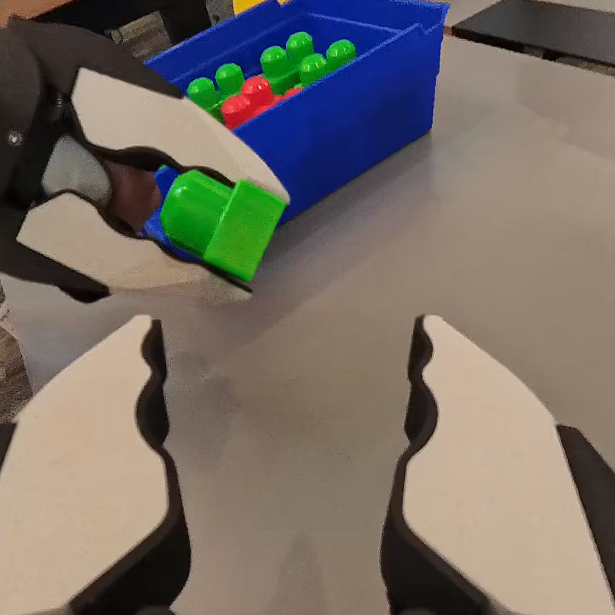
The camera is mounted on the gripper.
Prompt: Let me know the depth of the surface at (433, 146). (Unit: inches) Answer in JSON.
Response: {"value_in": 19.2}

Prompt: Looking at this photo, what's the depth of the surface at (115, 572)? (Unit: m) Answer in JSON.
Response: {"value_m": 0.061}

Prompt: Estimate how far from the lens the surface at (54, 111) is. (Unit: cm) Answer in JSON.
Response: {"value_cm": 20.0}

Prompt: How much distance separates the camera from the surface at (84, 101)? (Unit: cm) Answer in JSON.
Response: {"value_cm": 20.0}

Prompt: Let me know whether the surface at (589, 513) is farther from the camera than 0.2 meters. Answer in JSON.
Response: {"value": false}

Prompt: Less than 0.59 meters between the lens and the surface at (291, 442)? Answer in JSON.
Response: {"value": true}

